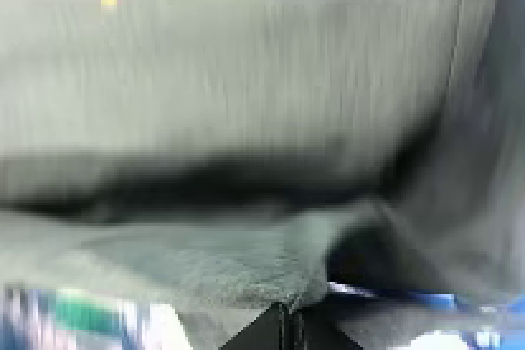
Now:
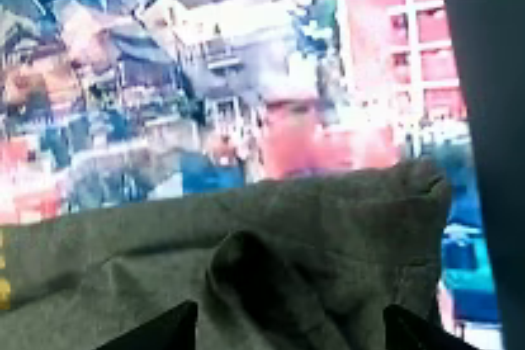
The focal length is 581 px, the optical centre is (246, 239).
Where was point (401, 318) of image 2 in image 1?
on the gripper
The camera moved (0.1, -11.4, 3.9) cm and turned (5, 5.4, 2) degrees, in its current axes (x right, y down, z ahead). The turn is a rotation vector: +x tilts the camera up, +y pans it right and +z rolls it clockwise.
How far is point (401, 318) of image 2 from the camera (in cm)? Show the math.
In image 1: it moves with the camera, so can't triangulate
Estimated depth ≈ 16.4 cm
